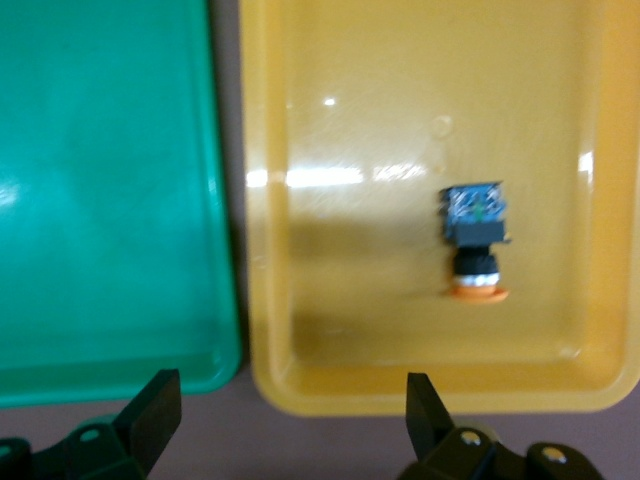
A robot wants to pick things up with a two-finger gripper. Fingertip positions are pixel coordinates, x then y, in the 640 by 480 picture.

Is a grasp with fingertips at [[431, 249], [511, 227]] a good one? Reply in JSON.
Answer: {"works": true}

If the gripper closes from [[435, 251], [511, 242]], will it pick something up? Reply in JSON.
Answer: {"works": true}

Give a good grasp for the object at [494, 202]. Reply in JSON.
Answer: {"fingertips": [[432, 250], [513, 235]]}

